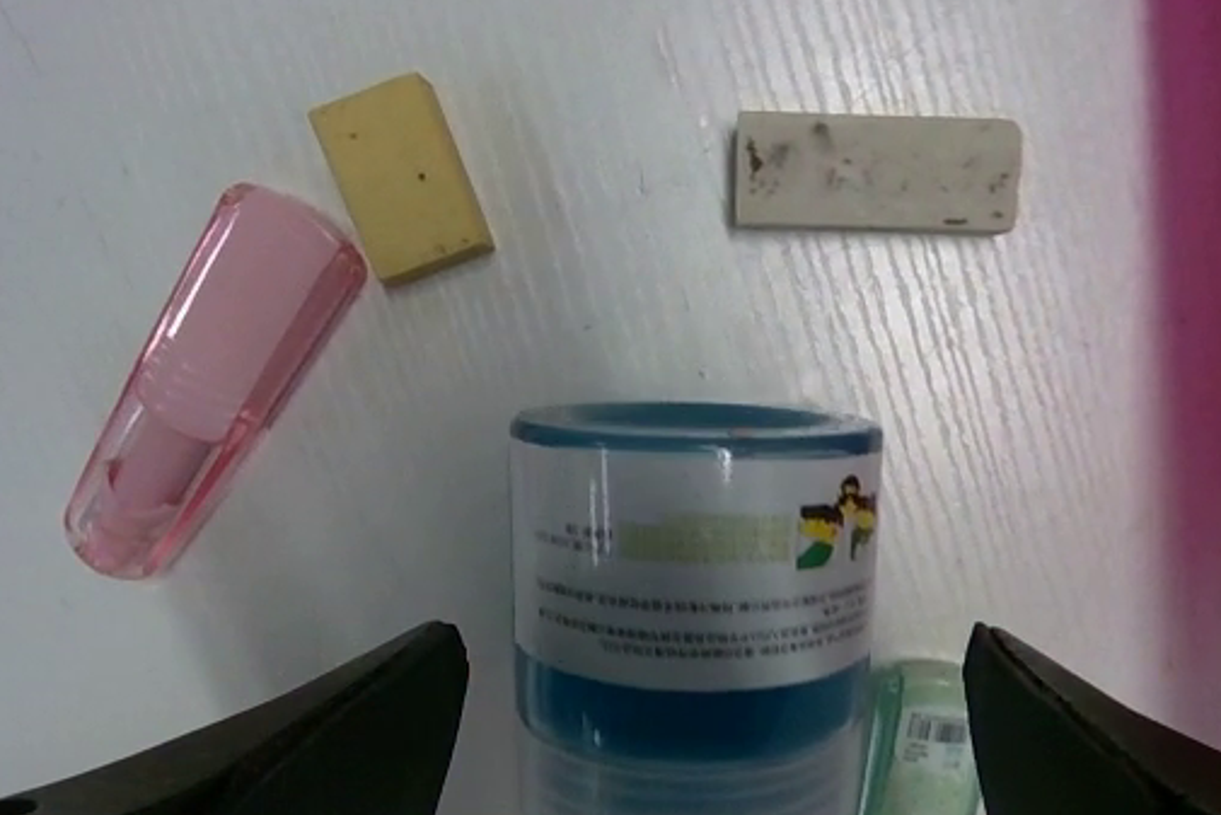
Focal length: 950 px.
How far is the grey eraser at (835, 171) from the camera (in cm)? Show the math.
True size: about 5.4 cm
Edge pixels: (735, 168), (1018, 177)
Size in the image = sqrt((1018 - 735)^2 + (177 - 168)^2) = 283 px
Depth = focal length * true size / size in the image = 950 * 5.4 / 283 = 18.1 cm
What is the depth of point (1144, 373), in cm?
20.0
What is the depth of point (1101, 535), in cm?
20.7
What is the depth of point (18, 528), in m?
0.198
